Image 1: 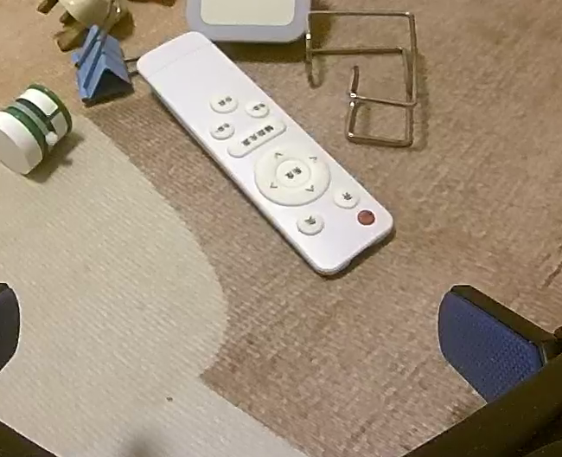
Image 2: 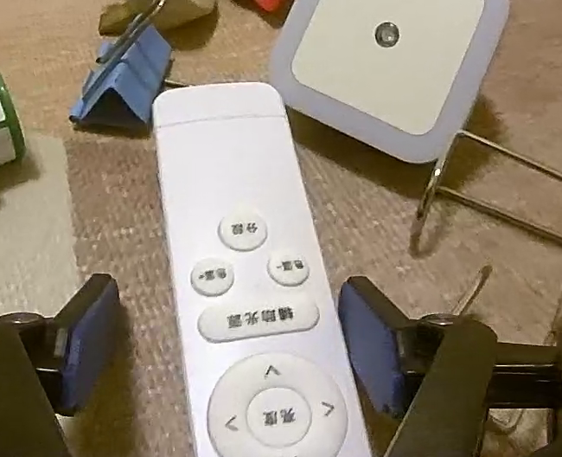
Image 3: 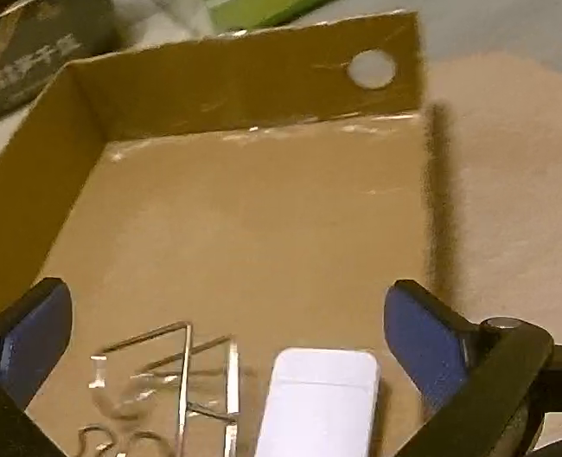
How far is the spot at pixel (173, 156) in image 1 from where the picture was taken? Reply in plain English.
The range from the camera to the spot at pixel (173, 156) in image 1 is 29.1 cm.
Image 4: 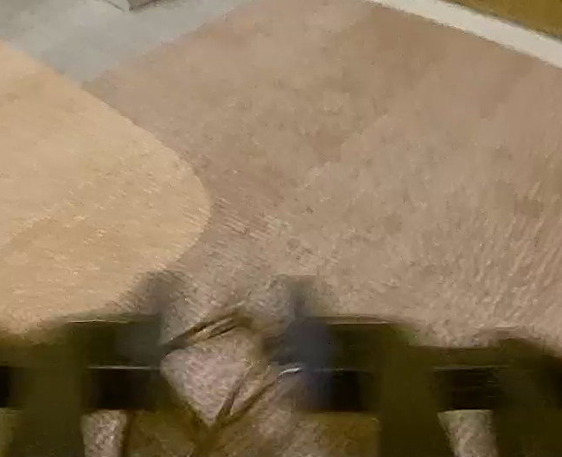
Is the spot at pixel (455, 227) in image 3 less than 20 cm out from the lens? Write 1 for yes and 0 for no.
0
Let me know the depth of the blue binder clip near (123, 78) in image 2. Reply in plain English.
Measured from the camera, the blue binder clip near (123, 78) in image 2 is 19.4 cm away.
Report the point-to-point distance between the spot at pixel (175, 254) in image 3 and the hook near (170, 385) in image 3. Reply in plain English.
In the real scene, the spot at pixel (175, 254) in image 3 and the hook near (170, 385) in image 3 are separated by 7.7 cm, point to point.
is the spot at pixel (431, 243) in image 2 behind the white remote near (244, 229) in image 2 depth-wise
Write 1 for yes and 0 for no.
1
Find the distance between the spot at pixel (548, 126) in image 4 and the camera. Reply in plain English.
The depth of the spot at pixel (548, 126) in image 4 is 29.9 cm.
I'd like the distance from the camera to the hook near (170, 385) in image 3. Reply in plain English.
The range from the camera to the hook near (170, 385) in image 3 is 26.6 cm.
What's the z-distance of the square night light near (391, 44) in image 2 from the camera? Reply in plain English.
Measured from the camera, the square night light near (391, 44) in image 2 is 18.4 cm away.
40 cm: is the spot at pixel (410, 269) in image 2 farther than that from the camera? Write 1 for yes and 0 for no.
0
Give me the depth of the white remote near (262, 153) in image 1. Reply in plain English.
Looking through the camera, the white remote near (262, 153) in image 1 is about 27.2 cm away.
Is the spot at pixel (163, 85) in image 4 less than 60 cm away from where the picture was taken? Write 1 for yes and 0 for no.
1
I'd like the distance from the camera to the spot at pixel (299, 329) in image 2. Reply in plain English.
The image puts the spot at pixel (299, 329) in image 2 at a depth of 15.0 cm.
